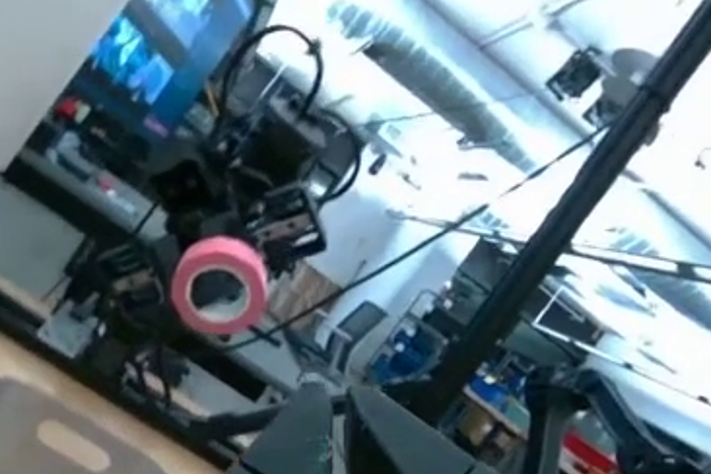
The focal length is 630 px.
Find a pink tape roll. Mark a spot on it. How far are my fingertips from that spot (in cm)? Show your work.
Where the fingertips would meet: pixel (333, 404), depth ≈ 11.0 cm
Pink tape roll: pixel (224, 255), depth ≈ 40.8 cm
Ahead = object depth − fingertip depth = 40.8 − 11.0 = 29.8 cm
Right of the fingertips ≈ -4.3 cm
Down from the fingertips ≈ -4.4 cm
Total distance = √(ahead² + right² + down²) = √(29.8² + (-4.3)² + (-4.4)²) = 30.4 cm
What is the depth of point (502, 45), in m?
4.477
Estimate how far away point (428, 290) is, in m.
5.265
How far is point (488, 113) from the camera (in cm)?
475.0
